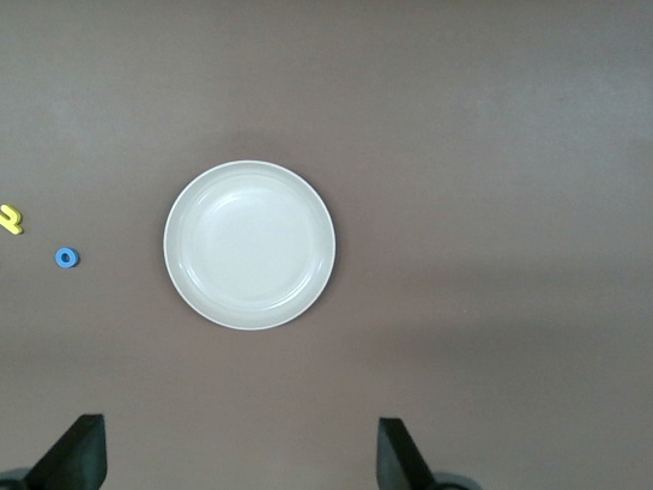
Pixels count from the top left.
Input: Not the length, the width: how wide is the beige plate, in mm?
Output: 200 mm or so.
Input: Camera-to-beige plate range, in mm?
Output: It's about 555 mm away.
